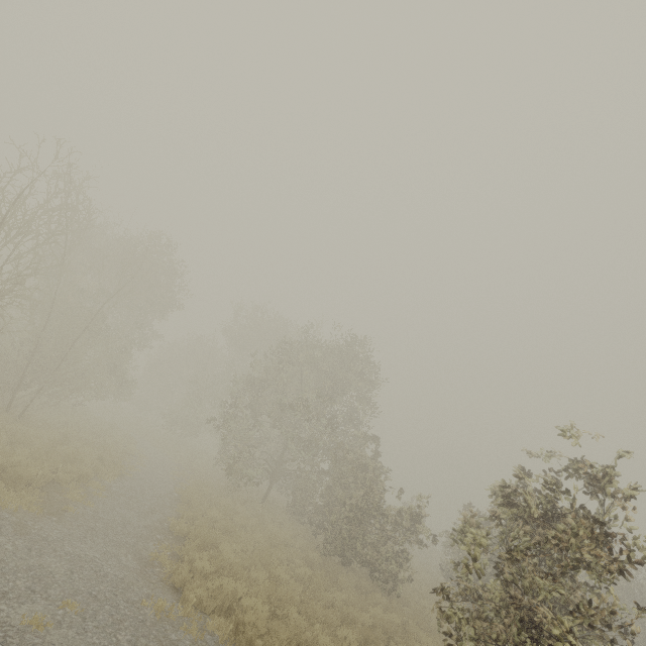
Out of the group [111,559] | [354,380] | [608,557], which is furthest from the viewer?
[354,380]

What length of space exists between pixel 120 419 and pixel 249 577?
26428mm

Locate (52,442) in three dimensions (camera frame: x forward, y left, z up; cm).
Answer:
(1313, 1098, -486)

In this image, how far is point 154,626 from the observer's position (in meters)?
5.95

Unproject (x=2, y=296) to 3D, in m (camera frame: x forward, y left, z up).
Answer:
(10.42, 10.34, 0.86)

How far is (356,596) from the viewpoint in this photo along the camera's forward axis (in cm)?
1106

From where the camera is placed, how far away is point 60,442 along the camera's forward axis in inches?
524

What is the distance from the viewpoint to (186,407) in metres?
28.6

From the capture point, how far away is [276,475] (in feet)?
67.9

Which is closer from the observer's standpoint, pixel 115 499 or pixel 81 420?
pixel 115 499

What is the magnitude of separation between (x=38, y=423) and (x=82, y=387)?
3.11 metres

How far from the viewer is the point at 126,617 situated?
5859mm

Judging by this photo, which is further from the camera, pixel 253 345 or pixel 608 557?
pixel 253 345

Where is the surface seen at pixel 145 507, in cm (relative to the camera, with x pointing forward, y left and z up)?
(1224, 671, -698)

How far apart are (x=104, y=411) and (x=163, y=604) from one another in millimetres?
31184

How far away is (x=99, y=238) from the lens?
2497cm

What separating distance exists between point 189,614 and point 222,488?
13204 mm

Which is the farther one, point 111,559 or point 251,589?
point 251,589

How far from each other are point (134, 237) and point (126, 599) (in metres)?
25.1

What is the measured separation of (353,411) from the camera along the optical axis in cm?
2188

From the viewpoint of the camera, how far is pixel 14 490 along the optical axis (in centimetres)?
906

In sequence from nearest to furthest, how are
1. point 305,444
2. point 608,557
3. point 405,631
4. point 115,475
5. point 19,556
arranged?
point 608,557 < point 19,556 < point 405,631 < point 115,475 < point 305,444
